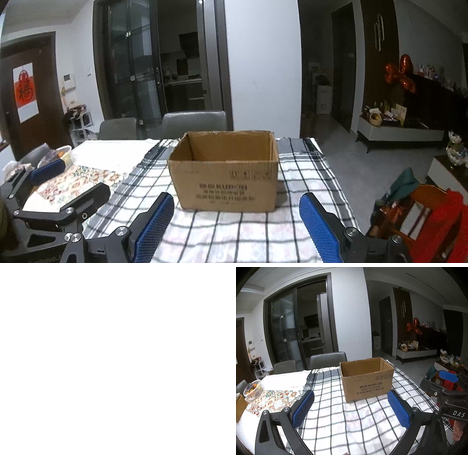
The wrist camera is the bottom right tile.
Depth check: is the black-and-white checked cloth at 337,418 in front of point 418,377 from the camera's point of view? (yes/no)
yes

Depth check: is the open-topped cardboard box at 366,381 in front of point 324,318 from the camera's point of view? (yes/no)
yes

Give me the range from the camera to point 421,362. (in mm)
Looks like 2244 millimetres.

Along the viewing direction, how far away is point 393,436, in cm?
It's roughly 22 centimetres from the lens.

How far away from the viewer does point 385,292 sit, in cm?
210 centimetres, roughly.

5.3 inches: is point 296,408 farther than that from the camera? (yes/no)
no

